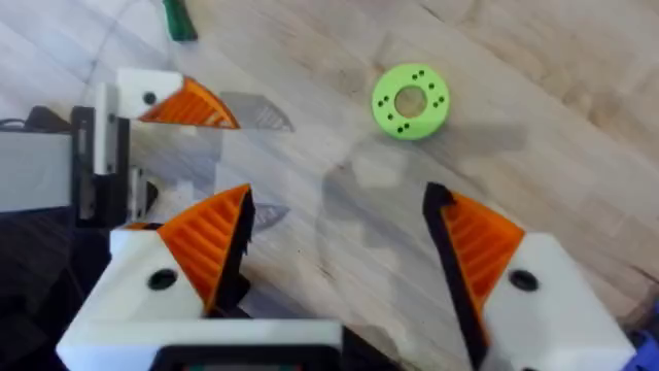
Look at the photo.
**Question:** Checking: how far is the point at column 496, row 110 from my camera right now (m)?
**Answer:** Looks like 0.442 meters.

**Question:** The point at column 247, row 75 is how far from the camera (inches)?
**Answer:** I'd estimate 18.6 inches.

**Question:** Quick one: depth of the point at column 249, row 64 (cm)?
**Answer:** That's 46.9 centimeters.

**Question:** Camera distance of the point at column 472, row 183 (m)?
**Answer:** The point at column 472, row 183 sits about 0.455 meters away.

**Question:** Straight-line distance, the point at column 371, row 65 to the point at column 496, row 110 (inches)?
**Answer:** Close to 6.2 inches.

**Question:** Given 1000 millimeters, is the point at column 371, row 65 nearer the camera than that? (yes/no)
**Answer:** yes

